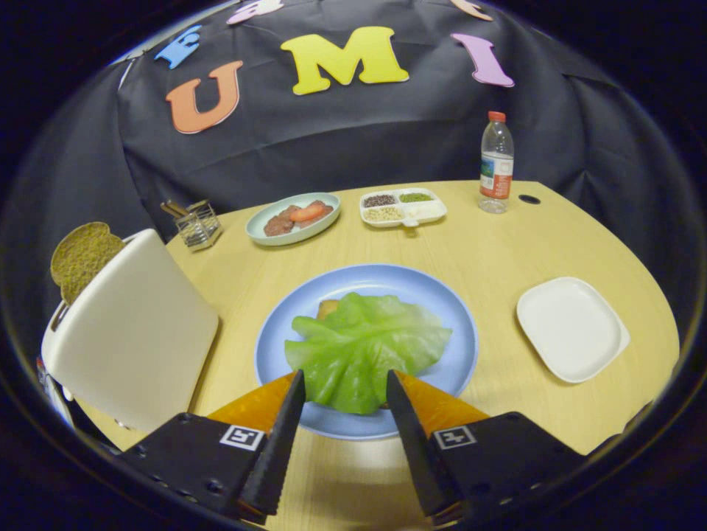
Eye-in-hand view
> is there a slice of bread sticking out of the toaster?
yes, a slice of bread is poking out of the top of it.
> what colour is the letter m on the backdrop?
bright yellow
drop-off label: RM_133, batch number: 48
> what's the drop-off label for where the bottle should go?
the drop-off label is RM_133.
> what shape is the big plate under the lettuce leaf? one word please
round
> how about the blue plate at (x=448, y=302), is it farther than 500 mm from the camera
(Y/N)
N.
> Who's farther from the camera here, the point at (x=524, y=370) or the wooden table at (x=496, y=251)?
The wooden table at (x=496, y=251).
